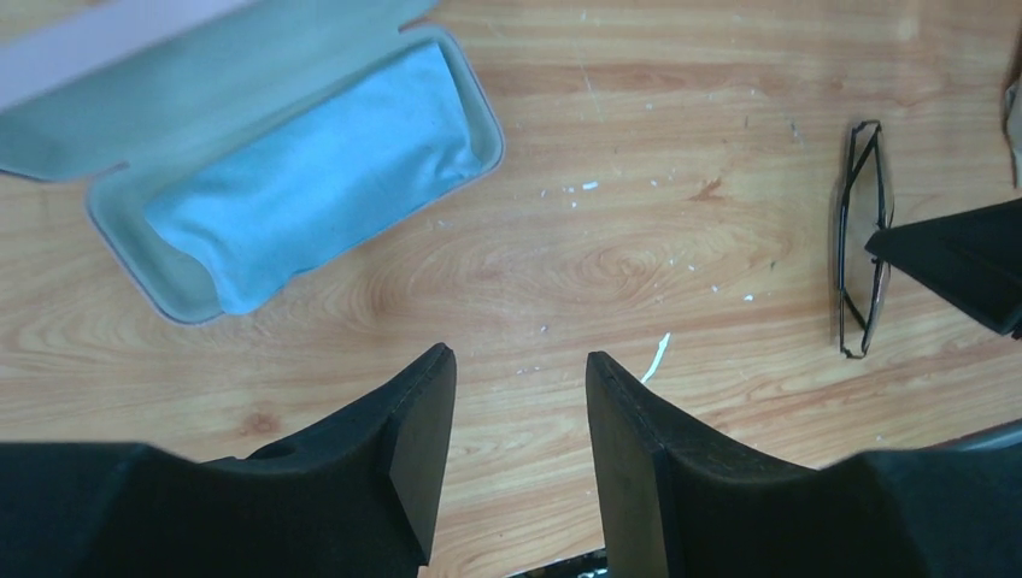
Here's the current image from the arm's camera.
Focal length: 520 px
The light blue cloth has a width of 0.058 m.
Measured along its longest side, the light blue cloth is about 0.128 m.
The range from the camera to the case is 0.207 m.
